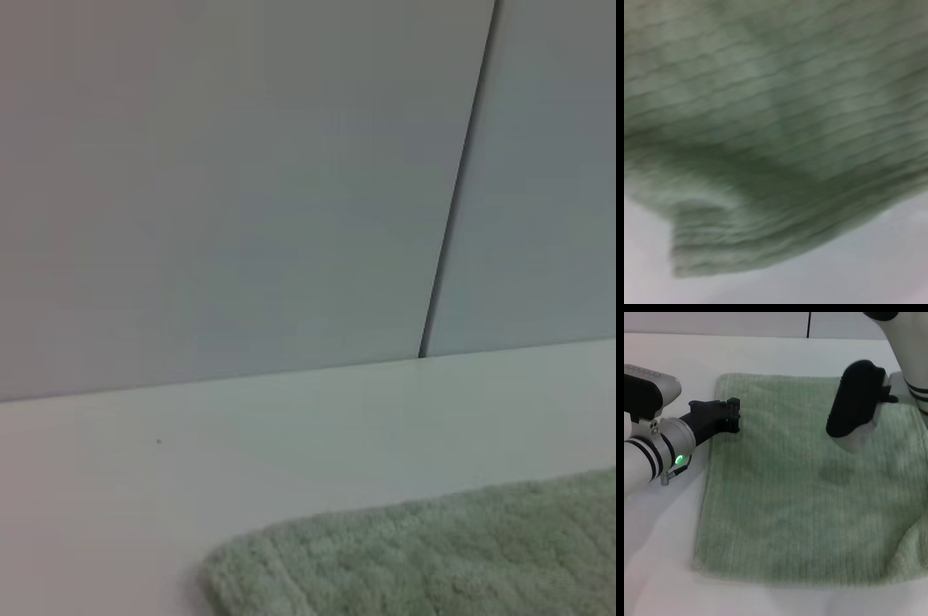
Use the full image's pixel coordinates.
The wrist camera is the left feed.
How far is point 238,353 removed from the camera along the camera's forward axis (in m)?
0.378

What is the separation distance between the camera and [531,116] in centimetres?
37.5

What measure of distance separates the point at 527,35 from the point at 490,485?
199 mm

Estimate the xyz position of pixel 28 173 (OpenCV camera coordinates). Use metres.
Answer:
(-0.106, -0.051, 0.301)

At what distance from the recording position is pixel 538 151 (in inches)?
15.24

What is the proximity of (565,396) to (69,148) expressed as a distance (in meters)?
0.266

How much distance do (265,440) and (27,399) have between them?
0.107 meters

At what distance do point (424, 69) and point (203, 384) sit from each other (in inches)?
6.92

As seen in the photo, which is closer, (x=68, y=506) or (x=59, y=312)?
(x=68, y=506)

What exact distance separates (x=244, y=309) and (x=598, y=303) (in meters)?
0.219

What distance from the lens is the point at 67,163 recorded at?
30.4 cm

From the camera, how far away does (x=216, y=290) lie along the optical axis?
35.6 cm

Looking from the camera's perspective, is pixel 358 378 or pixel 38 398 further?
pixel 358 378

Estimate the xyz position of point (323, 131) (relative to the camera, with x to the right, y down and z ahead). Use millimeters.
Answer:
(7, -76, 338)

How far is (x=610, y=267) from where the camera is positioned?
0.447 m

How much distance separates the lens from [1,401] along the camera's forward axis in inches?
13.47

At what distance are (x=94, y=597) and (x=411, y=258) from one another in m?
0.220

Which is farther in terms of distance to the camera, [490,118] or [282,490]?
[490,118]

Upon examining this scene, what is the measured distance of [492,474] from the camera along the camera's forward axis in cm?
32.5

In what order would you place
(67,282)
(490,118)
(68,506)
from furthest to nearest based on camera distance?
1. (490,118)
2. (67,282)
3. (68,506)

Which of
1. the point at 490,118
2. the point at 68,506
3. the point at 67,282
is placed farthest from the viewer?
the point at 490,118

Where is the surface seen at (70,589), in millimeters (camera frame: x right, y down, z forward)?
(-73, 87, 244)

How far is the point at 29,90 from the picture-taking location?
0.942 feet
